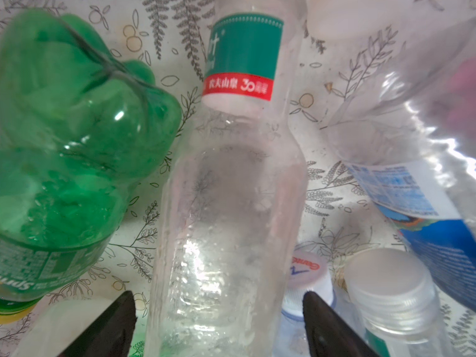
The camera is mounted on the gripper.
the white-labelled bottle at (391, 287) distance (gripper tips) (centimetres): 9.3
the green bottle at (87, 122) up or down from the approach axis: up
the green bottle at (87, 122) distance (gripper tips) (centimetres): 8.6
